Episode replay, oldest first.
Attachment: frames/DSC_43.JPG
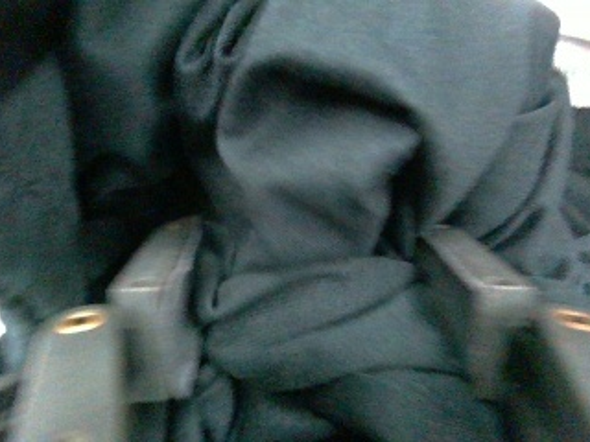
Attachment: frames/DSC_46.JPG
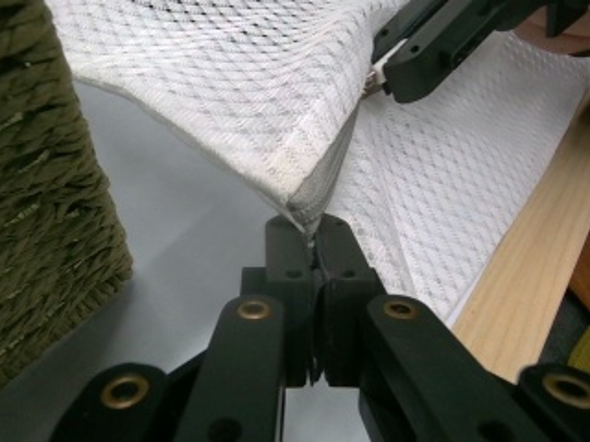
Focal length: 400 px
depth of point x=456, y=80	230 millimeters
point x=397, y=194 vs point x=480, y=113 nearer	Point x=397, y=194
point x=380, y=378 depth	70 millimeters
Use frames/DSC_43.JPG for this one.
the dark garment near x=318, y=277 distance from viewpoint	78 millimeters
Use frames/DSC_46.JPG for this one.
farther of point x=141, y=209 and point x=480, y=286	Point x=480, y=286
